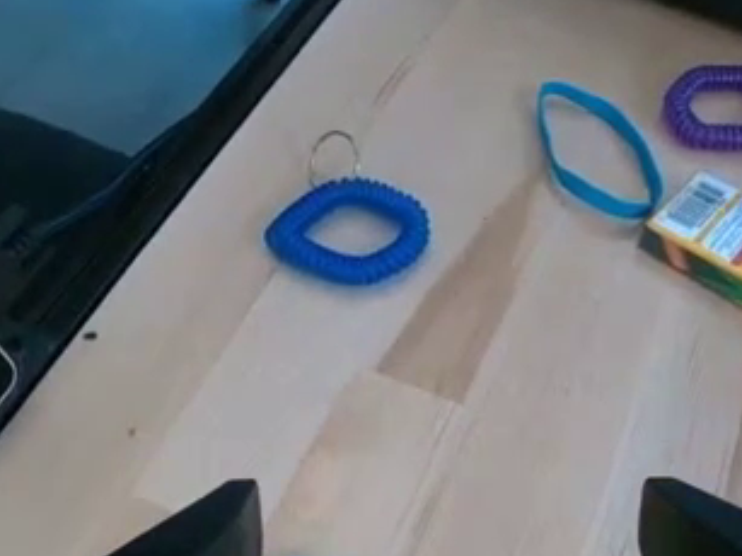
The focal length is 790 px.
Prompt: Tell me if the blue coil at (363, 194) is wider than 7 cm.
Options: No | Yes
Response: No

Prompt: I'd like the distance from the camera to the blue coil at (363, 194).
Options: 14.5 cm | 58.9 cm | 7.2 cm | 29.3 cm
Response: 29.3 cm

